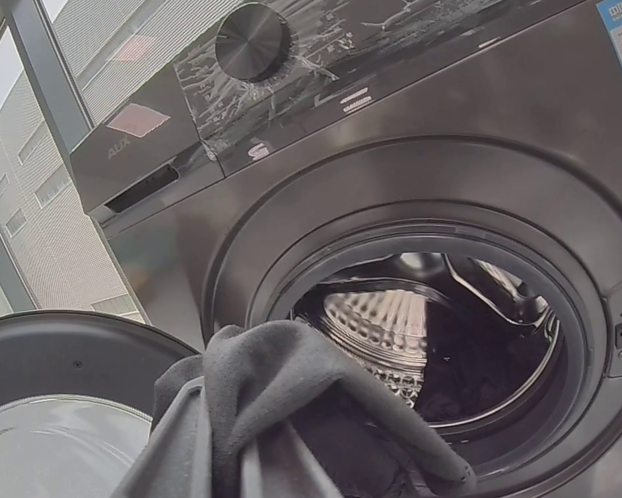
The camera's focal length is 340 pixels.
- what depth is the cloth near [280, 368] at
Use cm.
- It's 8 cm away.
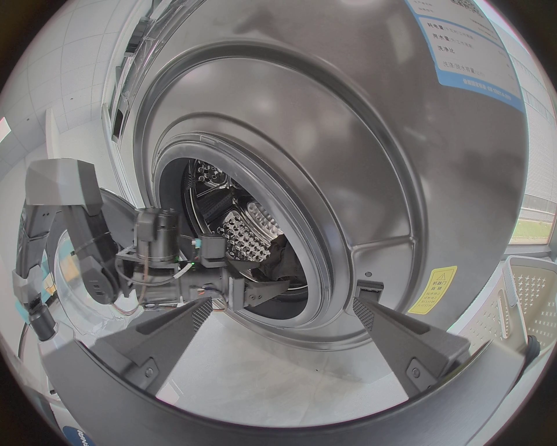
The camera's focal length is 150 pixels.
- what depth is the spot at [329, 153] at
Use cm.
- It's 7 cm away.
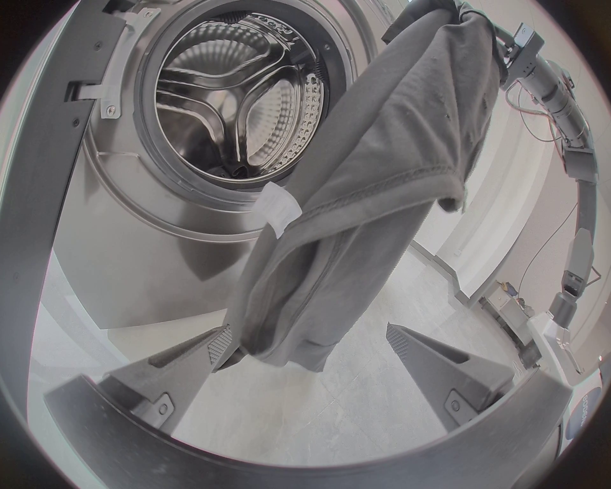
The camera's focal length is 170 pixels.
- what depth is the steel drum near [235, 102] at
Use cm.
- It's 33 cm away.
